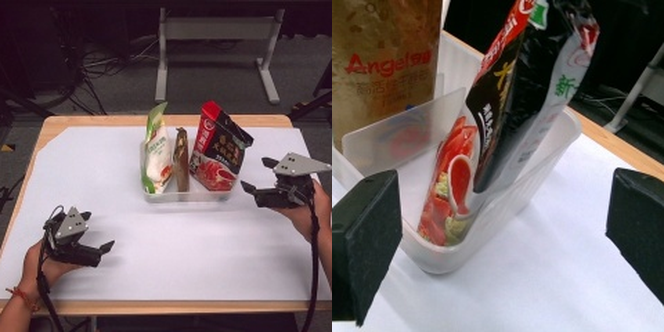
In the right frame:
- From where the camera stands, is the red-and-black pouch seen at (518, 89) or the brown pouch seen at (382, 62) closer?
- the red-and-black pouch
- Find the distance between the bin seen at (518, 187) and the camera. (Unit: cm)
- ~17.4 centimetres
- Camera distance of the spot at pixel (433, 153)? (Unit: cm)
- ~29.8 centimetres
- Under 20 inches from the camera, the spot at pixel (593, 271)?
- yes
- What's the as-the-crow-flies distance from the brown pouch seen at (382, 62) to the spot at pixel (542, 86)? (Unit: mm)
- ~130 millimetres
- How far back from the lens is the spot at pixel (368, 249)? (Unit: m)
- ~0.072 metres
